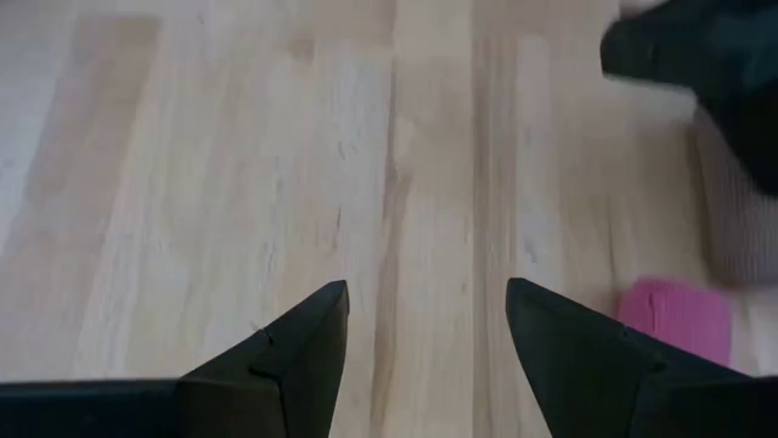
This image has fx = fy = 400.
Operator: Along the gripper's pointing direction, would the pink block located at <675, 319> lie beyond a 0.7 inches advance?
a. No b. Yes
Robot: b
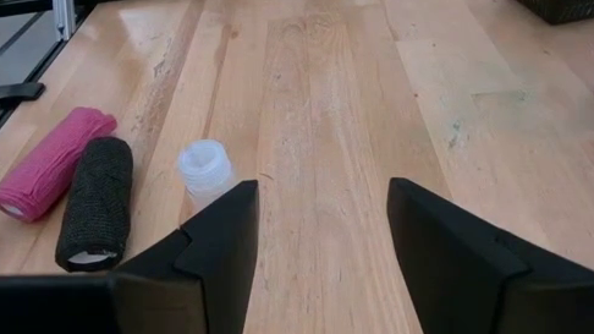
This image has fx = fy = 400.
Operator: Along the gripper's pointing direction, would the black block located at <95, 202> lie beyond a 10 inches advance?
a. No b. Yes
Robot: a
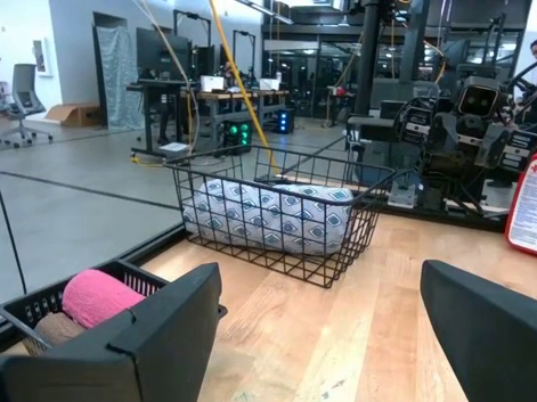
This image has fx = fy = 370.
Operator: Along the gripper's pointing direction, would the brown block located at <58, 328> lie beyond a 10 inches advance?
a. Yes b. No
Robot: b
